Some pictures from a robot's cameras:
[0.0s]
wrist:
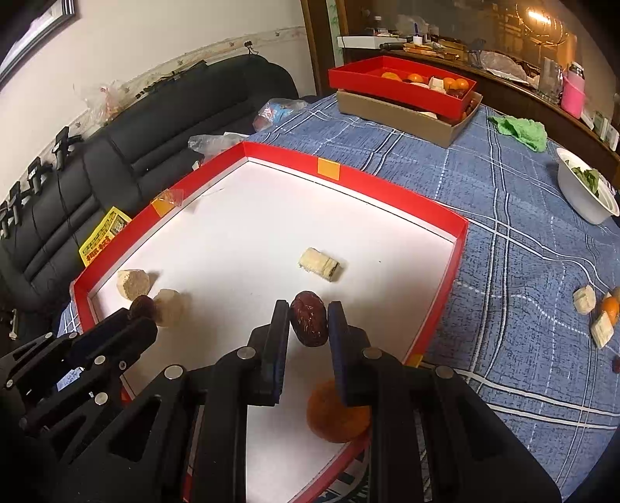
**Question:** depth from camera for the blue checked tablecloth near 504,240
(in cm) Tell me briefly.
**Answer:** I'd estimate 16.6 cm.

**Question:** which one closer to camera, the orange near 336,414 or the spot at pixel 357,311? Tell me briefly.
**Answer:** The orange near 336,414 is closer.

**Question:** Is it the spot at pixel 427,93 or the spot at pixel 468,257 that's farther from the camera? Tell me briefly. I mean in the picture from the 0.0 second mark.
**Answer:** The spot at pixel 427,93, it's more distant.

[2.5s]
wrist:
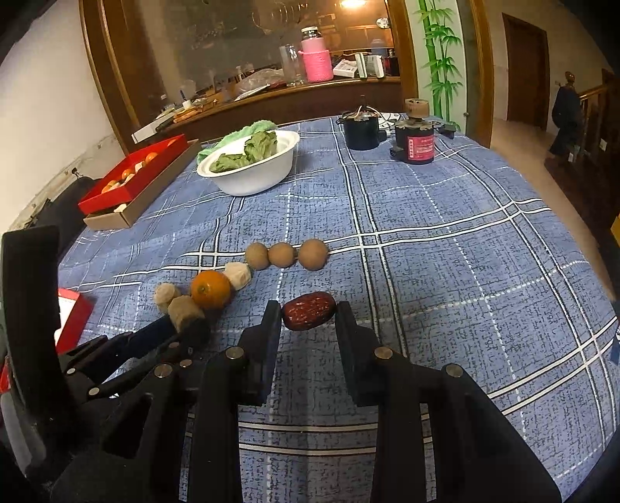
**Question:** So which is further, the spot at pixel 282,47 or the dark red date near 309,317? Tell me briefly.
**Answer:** It's the spot at pixel 282,47.

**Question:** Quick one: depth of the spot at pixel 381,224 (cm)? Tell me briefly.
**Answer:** I'd estimate 21.7 cm.

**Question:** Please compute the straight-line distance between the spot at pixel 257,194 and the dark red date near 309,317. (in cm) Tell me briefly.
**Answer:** Around 23.3 cm, point to point.

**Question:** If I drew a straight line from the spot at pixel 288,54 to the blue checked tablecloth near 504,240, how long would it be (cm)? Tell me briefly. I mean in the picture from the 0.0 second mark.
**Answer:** Straight line: 151.6 cm.

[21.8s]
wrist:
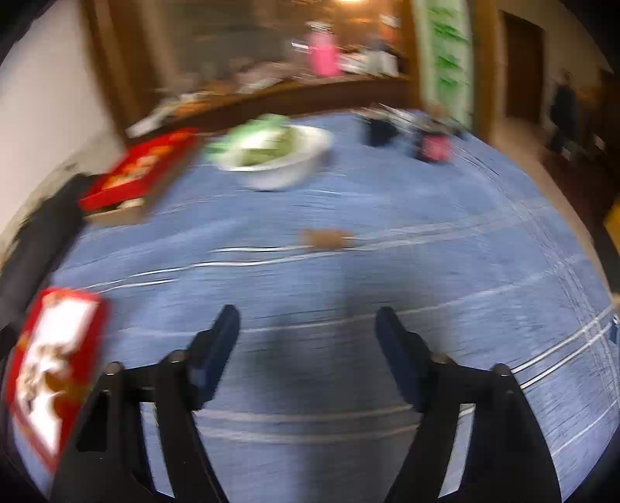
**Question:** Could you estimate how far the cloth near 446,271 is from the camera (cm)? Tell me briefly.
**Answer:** It's about 17.8 cm away.

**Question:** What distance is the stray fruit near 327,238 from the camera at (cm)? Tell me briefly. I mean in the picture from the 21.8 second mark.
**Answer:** About 22.6 cm.

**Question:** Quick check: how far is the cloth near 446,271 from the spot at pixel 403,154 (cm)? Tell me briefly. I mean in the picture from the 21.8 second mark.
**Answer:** That's roughly 22.7 cm.

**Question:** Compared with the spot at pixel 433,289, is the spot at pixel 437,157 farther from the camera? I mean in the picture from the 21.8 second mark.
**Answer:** Yes.

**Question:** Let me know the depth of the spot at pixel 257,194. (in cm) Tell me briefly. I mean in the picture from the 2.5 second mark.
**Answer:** 30.9 cm from the camera.

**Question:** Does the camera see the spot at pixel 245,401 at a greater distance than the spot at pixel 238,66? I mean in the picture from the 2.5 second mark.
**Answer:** No.

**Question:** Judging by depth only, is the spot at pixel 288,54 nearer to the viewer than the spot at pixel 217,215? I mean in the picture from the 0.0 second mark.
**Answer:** No.

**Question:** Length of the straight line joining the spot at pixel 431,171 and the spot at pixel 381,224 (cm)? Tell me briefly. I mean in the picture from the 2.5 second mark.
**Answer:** That's roughly 12.7 cm.

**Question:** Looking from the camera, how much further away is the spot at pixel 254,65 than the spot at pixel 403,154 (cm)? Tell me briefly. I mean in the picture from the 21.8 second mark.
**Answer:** 39.7 cm.

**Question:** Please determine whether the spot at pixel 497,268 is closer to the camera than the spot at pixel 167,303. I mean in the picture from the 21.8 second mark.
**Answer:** Yes.

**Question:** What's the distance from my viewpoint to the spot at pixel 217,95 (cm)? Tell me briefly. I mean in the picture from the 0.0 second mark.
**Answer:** I'd say 84.0 cm.

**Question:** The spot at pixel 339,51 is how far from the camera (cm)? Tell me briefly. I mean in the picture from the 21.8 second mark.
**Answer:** Around 55.7 cm.

